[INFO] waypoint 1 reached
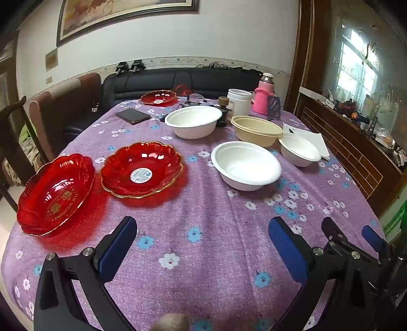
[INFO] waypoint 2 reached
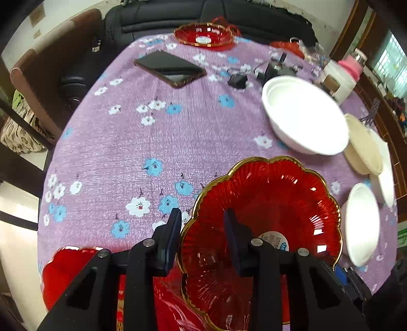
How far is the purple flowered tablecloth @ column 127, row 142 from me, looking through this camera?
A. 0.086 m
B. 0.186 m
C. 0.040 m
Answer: B. 0.186 m
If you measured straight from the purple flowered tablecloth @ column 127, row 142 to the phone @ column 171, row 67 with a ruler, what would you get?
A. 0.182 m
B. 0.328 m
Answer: A. 0.182 m
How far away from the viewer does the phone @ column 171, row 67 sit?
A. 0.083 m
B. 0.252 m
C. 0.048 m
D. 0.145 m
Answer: B. 0.252 m
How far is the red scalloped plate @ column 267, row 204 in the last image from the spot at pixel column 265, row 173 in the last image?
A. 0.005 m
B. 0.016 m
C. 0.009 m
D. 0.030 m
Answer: D. 0.030 m
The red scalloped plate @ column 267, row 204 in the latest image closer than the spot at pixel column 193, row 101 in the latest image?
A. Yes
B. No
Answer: A. Yes
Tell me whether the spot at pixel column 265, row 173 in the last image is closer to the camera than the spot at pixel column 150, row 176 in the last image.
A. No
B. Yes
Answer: B. Yes
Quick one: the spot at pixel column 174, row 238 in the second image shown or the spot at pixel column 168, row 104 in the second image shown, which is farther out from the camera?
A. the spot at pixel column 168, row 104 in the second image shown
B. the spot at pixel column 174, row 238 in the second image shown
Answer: A. the spot at pixel column 168, row 104 in the second image shown
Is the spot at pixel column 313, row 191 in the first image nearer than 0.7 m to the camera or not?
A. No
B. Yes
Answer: B. Yes
